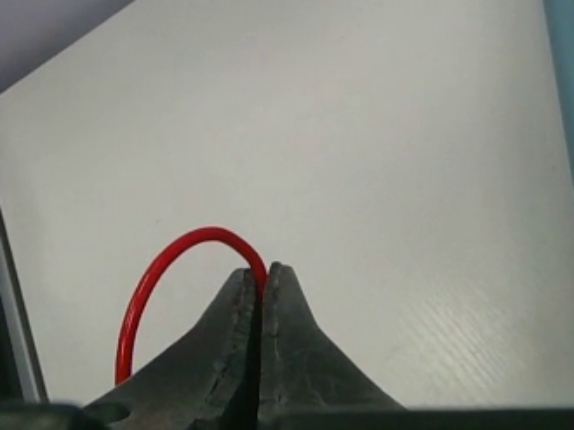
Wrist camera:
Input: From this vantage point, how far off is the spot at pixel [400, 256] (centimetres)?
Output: Approximately 37.9 centimetres.
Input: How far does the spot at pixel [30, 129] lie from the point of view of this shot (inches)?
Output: Approximately 22.8 inches.
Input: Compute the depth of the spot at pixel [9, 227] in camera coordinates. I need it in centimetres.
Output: Approximately 52.0 centimetres.
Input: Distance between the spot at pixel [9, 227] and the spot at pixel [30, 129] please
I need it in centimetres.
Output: Approximately 10.1 centimetres.
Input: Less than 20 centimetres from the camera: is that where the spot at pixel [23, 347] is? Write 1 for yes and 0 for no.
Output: 0
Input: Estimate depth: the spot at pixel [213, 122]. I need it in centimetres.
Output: Approximately 49.5 centimetres.
